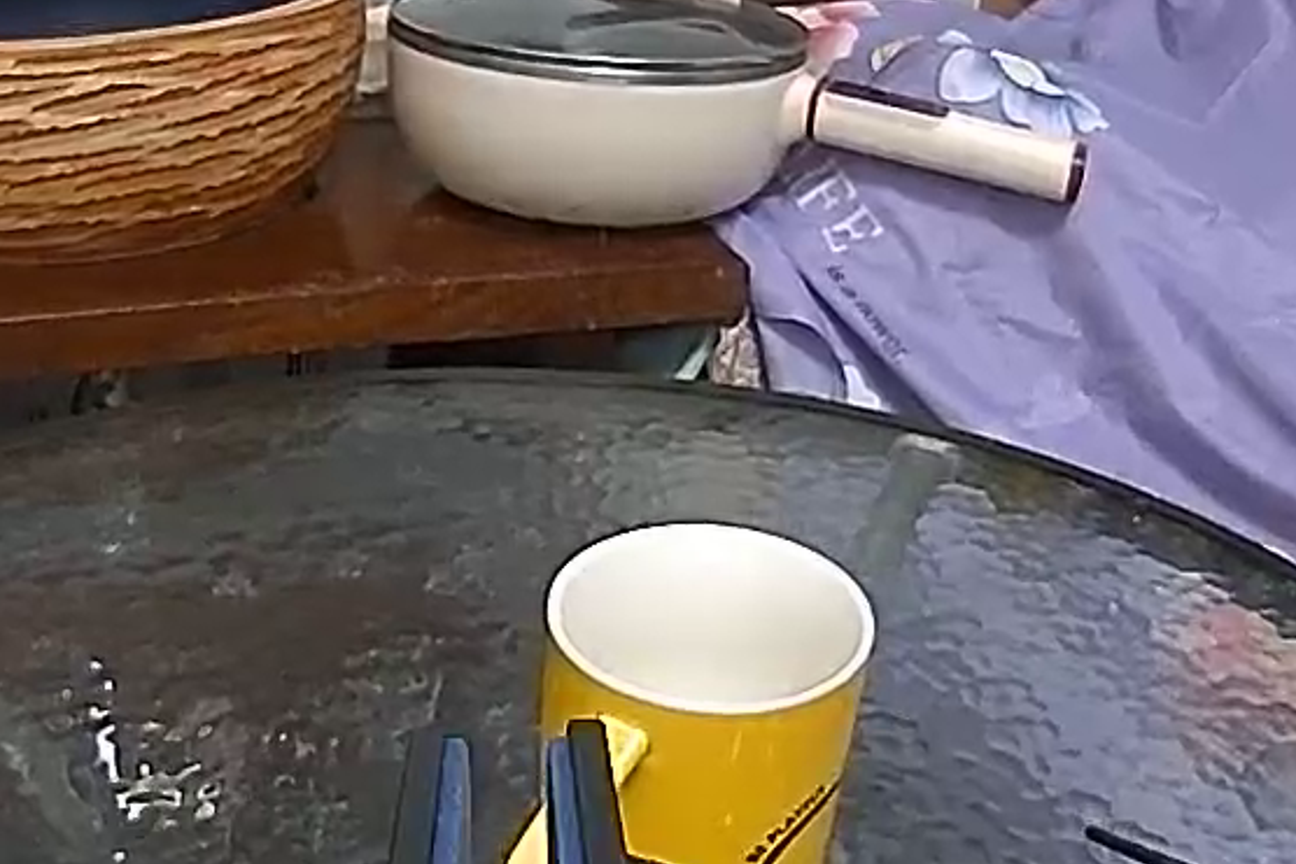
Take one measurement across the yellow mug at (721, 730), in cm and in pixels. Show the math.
Physical size: about 7.8 cm
Edge pixels: (540, 694), (849, 756)
Size in pixels = sqrt((849 - 540)^2 + (756 - 694)^2) = 315 px
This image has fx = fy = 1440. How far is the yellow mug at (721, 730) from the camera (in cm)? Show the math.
Distance from the camera = focal length * physical size / size in pixels = 1440 * 7.8 / 315 = 35.7 cm
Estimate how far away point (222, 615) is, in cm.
52.5
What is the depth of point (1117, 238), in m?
0.846
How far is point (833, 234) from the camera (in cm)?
91.1
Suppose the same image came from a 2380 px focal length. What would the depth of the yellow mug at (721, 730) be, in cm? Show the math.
Distance from the camera = focal length * physical size / size in pixels = 2380 * 7.8 / 315 = 58.9 cm
